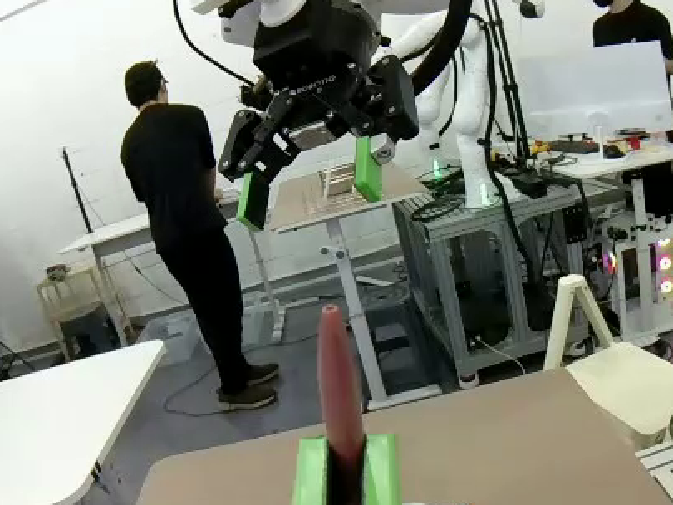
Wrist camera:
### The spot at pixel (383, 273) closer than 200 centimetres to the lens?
No

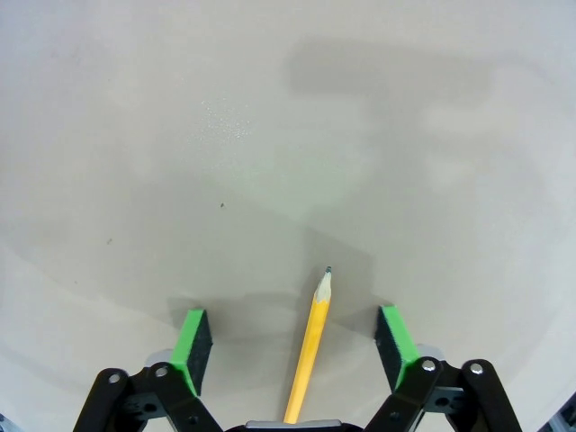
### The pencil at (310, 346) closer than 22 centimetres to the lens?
Yes

